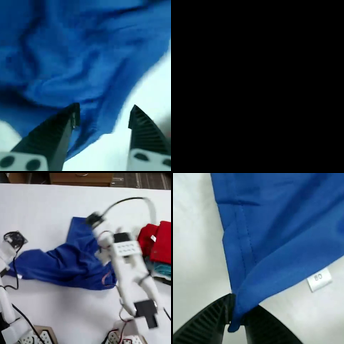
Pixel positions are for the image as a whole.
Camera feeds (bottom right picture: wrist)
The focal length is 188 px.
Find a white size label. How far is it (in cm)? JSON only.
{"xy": [319, 278], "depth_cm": 17.3}
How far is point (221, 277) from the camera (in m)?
0.192
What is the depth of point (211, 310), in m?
0.113
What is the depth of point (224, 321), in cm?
11.6
